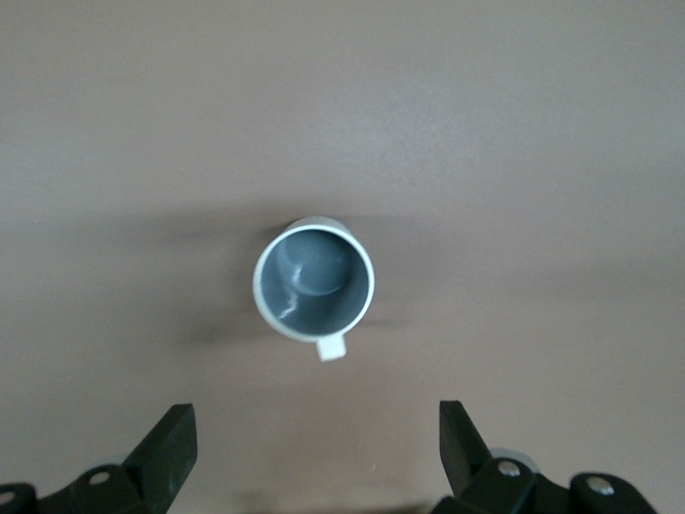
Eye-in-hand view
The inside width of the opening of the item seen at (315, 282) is 7.9 centimeters.
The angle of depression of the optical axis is 79 deg.
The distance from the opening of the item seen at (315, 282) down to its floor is 9.1 centimeters.
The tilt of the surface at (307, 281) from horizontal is 3 deg.
